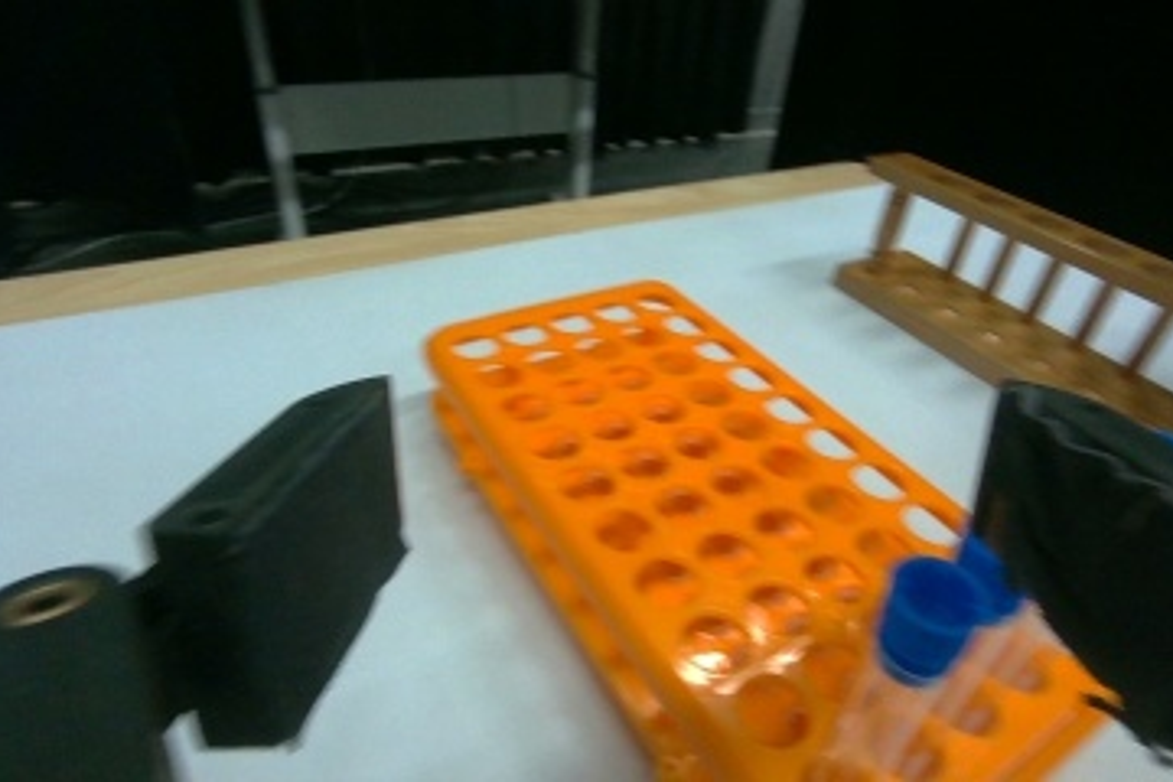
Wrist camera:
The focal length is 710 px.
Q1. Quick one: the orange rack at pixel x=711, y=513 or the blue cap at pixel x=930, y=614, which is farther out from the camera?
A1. the orange rack

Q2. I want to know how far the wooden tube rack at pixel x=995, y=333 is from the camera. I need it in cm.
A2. 40.6 cm

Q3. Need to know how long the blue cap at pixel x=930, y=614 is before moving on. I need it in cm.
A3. 2.3 cm

